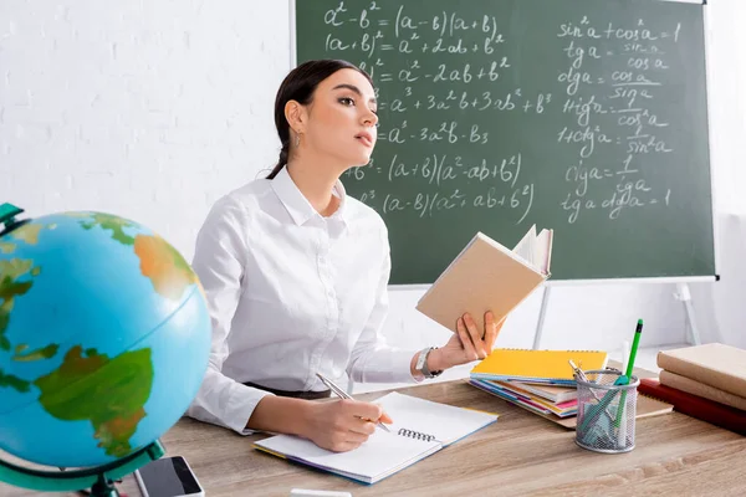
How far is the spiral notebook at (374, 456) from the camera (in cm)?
96.9
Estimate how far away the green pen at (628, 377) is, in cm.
97.6
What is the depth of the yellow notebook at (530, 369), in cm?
122.6
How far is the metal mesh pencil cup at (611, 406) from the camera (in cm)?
95.6
